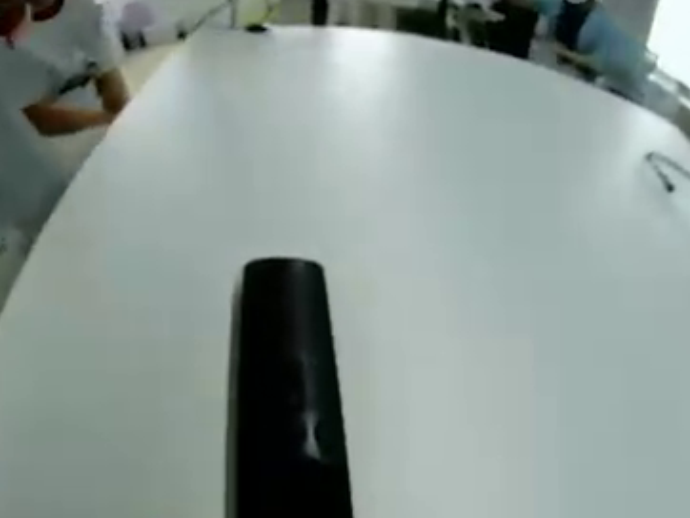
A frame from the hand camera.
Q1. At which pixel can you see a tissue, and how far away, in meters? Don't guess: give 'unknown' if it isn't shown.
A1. unknown

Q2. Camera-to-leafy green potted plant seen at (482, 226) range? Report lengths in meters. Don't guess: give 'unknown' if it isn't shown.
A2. unknown

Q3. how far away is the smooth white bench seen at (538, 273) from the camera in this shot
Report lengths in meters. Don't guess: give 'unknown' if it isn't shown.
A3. 0.222 metres

